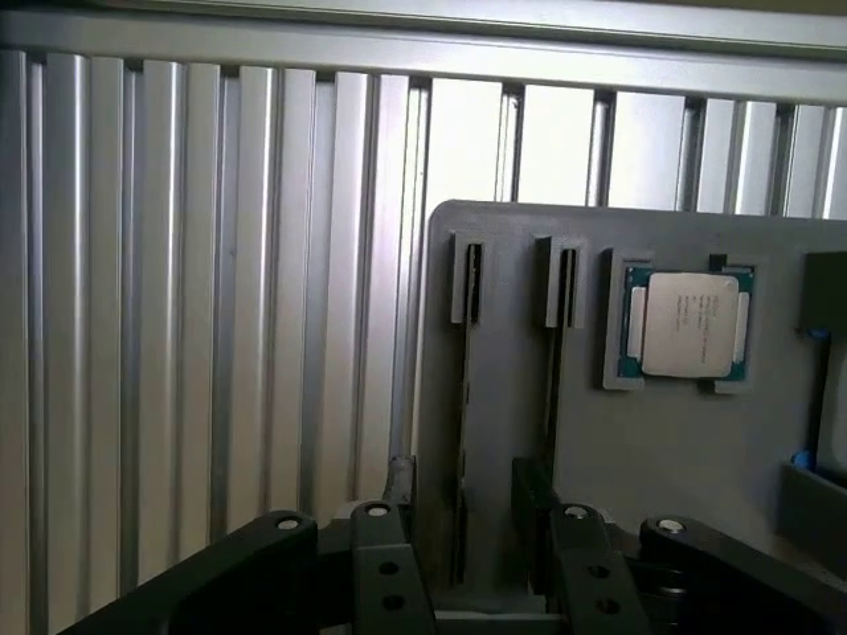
Input: Please report the distance between the lens and the processor chip. Give it in metres. Answer in JSON.
Output: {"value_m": 0.209}
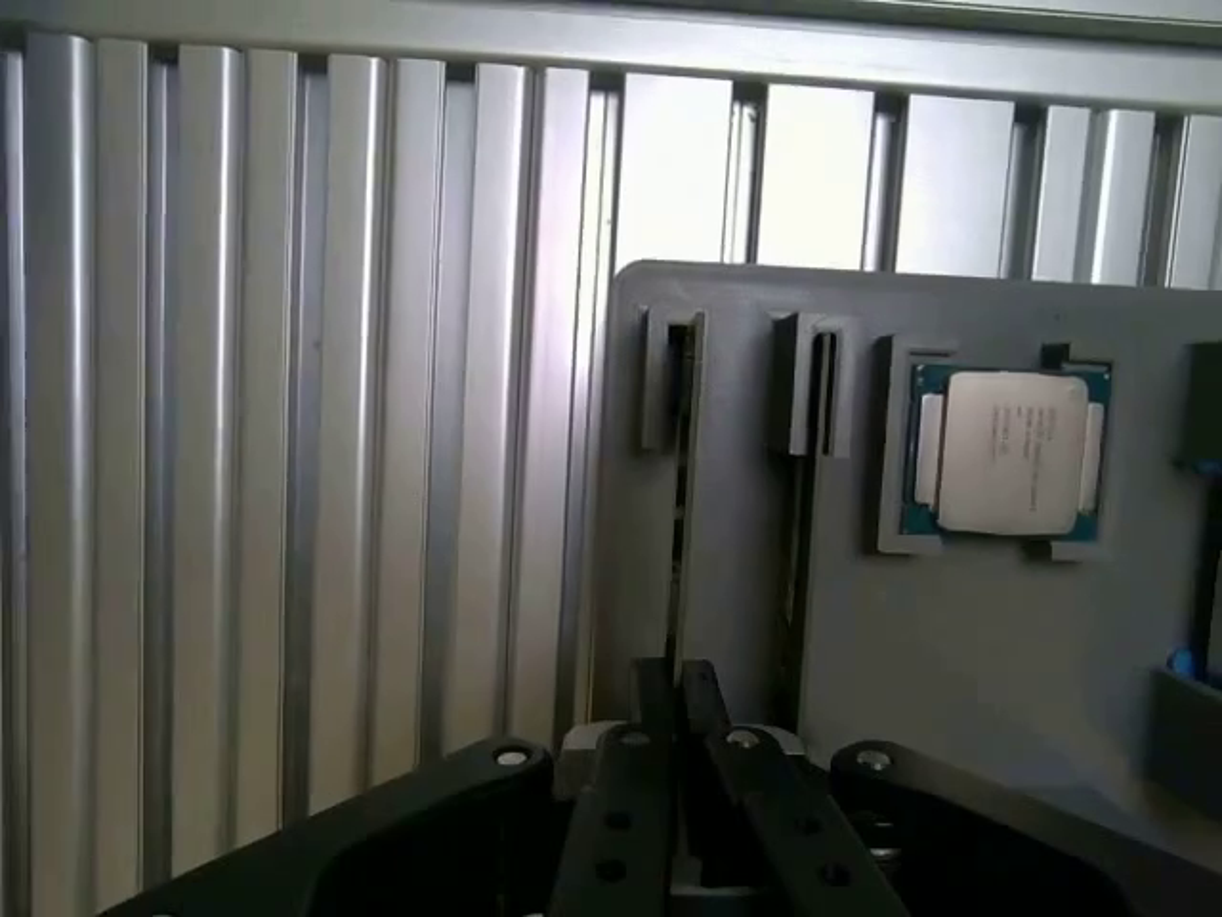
Input: Please report the distance between the lens and the grey fixture plate. Give it in metres. Answer in JSON.
Output: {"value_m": 0.214}
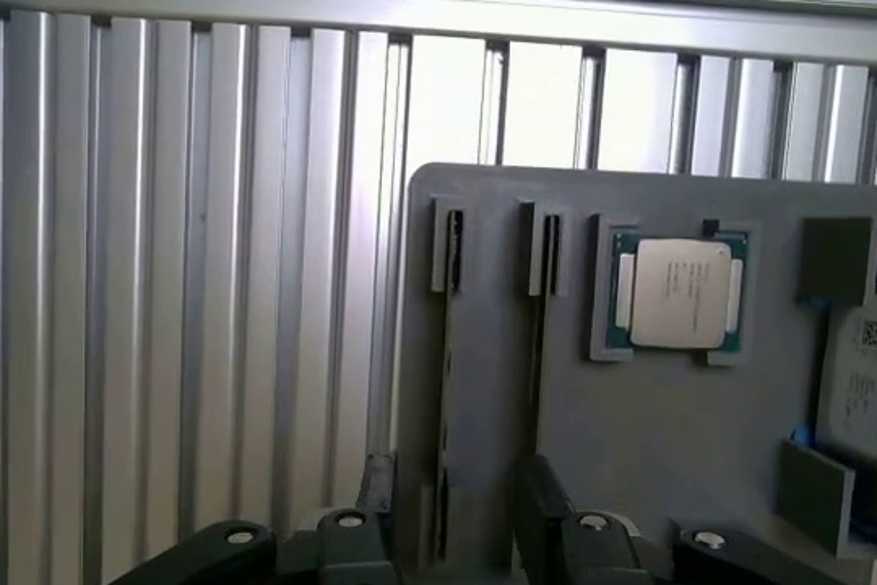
Input: Please report the distance between the lens and the processor chip at (x=682, y=294). Give it in metres. Answer in JSON.
Output: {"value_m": 0.248}
